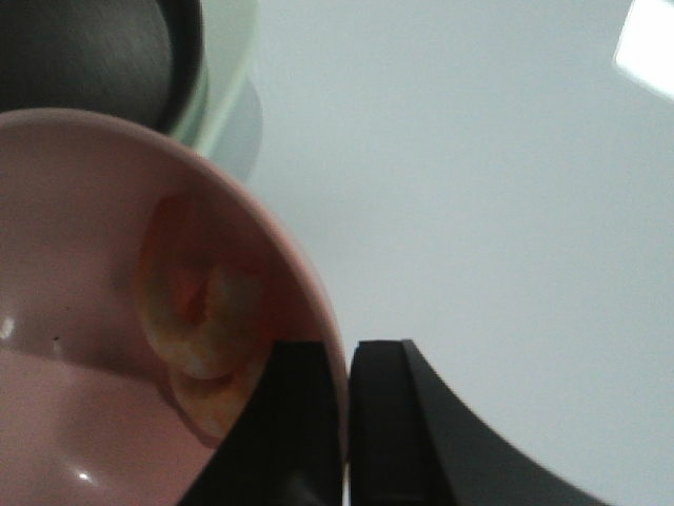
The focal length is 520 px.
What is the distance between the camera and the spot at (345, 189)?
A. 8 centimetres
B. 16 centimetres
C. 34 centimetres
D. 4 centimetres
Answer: C
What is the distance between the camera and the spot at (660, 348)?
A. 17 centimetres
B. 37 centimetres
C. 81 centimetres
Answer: B
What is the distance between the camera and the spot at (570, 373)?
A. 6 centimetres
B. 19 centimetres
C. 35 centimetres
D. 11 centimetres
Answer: C
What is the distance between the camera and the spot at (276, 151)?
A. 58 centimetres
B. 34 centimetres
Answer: B
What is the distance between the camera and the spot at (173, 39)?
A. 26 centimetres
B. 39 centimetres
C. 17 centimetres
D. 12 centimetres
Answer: A
